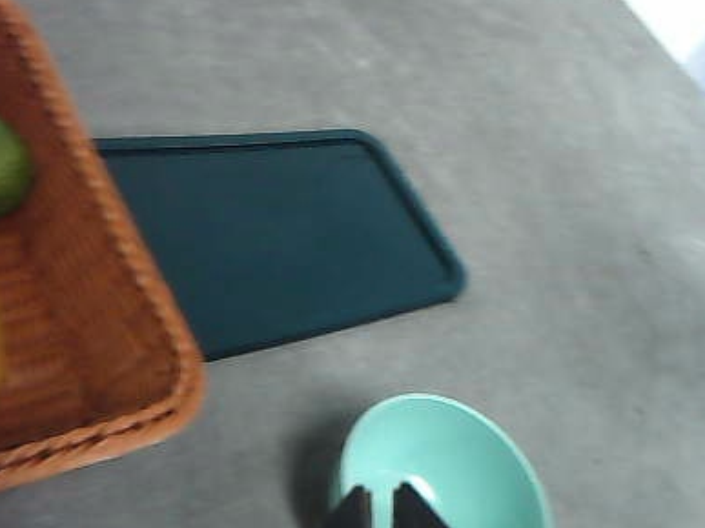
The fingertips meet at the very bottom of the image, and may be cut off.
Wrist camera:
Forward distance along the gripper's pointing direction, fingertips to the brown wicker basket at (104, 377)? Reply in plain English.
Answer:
The forward offset of the brown wicker basket at (104, 377) from the gripper's fingertips along the approach axis is 25.6 centimeters.
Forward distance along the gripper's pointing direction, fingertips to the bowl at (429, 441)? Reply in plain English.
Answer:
The forward offset of the bowl at (429, 441) from the gripper's fingertips along the approach axis is 30.4 centimeters.
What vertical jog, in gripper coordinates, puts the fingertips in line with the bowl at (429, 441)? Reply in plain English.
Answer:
The up/down move of the end effector in its own frame that lines it up with the bowl at (429, 441) is 16.1 centimeters down.
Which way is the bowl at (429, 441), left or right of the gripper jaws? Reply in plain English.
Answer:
To line up with the bowl at (429, 441), the gripper must shift right.
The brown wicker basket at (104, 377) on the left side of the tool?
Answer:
yes
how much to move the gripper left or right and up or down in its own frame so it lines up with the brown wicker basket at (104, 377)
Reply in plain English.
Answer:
The alignment correction needed for the brown wicker basket at (104, 377) in the gripper's own frame is 13.5 centimeters to the left and 9.8 centimeters down.
